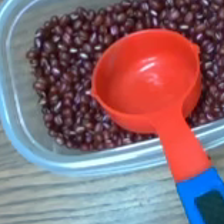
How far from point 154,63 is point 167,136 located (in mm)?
69

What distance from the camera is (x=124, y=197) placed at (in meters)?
0.315

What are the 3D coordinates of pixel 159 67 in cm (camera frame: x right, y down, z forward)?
(3.0, -2.8, 29.1)

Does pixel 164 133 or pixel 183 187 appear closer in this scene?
pixel 183 187

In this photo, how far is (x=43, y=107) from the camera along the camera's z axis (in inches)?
11.58

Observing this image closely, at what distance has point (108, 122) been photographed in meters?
0.293

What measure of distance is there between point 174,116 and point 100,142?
6.5 centimetres

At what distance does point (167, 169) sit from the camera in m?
0.312

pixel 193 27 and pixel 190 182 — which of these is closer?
pixel 190 182

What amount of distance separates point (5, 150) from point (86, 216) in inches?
2.91

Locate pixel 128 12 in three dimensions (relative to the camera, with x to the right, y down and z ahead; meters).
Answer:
(0.012, -0.064, 0.298)

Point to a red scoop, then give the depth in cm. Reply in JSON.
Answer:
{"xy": [147, 81], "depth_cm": 29.1}

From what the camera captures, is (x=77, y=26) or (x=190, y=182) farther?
(x=77, y=26)

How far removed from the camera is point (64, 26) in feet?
0.981

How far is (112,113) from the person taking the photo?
0.259 metres

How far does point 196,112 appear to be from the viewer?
0.912 feet

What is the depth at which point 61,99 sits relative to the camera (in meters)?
0.297

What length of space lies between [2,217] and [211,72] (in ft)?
0.570
